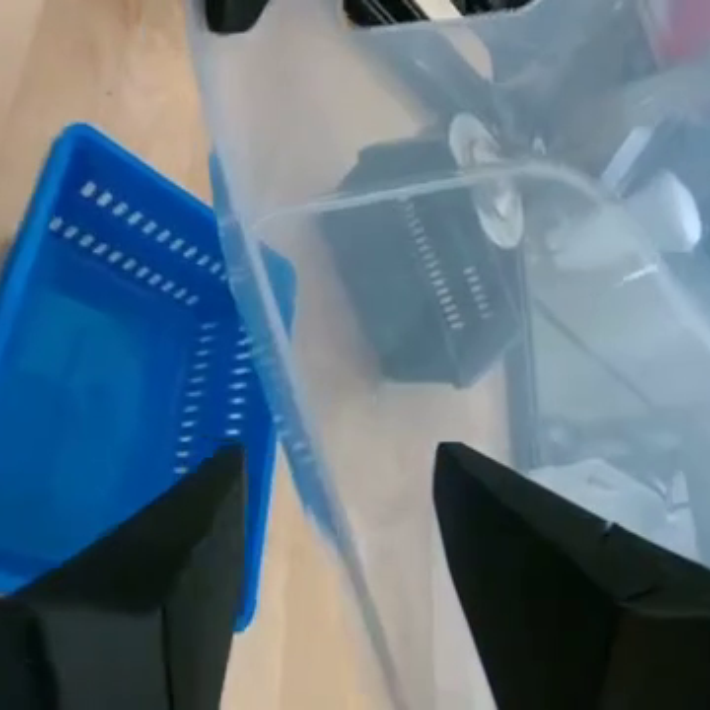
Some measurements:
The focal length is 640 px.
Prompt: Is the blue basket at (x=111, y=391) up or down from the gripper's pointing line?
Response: It's down.

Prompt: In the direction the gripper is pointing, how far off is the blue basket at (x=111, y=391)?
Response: Something like 15.3cm.

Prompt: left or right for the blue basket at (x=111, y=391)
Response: Left for the blue basket at (x=111, y=391).

